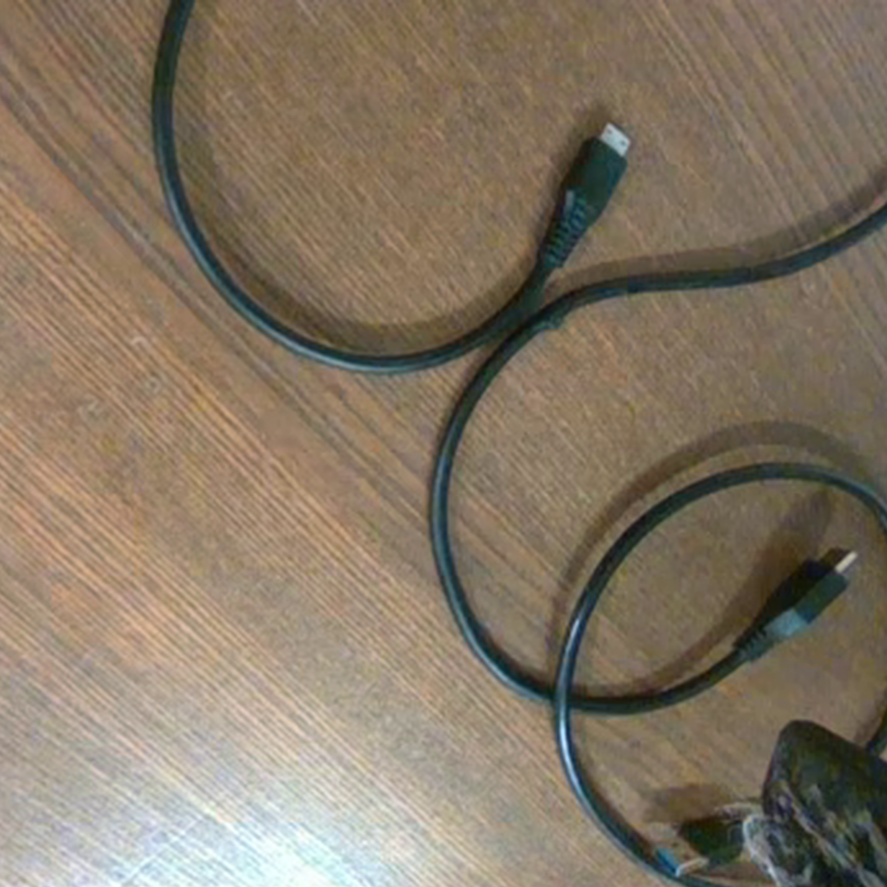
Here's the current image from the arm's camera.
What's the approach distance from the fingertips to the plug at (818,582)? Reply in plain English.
Still 18.0 cm.
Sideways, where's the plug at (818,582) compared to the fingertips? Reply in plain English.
Estimate: 15.7 cm right.
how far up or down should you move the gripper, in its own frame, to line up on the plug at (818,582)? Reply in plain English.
Go 9.8 cm down.
